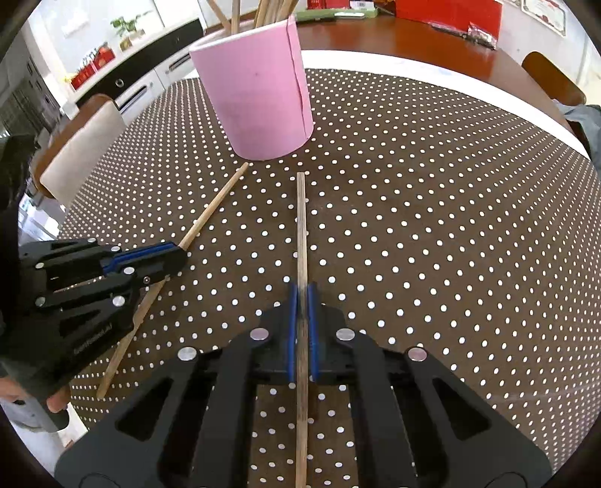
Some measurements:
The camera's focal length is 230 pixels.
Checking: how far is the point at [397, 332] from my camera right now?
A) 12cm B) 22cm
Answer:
A
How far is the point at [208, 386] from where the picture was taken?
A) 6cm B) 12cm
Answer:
A
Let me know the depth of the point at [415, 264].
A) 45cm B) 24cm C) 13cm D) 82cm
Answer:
C
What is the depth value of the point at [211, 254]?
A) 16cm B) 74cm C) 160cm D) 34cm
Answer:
A
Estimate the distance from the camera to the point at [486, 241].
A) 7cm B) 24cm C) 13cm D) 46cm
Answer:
C
